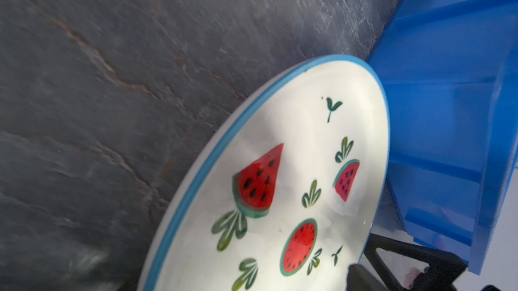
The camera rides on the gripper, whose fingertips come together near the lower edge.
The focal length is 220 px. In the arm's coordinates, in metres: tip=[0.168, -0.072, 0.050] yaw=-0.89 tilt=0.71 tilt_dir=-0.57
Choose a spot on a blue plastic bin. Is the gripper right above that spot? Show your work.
Blue plastic bin: at (459, 58)
Going straight down, the gripper lands at: (226, 260)
Gap right in the image ≈ 0.148 m
Gap up in the image ≈ 0.094 m
Image right, in the arm's axes = (cos(yaw), sin(yaw)) = (cos(-0.89), sin(-0.89)) = (0.629, -0.777)
Image up, in the arm's axes = (-sin(yaw), cos(yaw)) = (0.777, 0.629)
Move = gap right × image right + gap up × image up = 0.148 × (0.629, -0.777) + 0.094 × (0.777, 0.629) = (0.166, -0.056) m
New position = tip + move = (0.168, -0.072) + (0.166, -0.056) = (0.334, -0.128) m
Distance to move = √(0.166² + (-0.056)²) = 0.175 m
Lined up (within 0.02 m)? 0.175 ≥ 0.02, so no
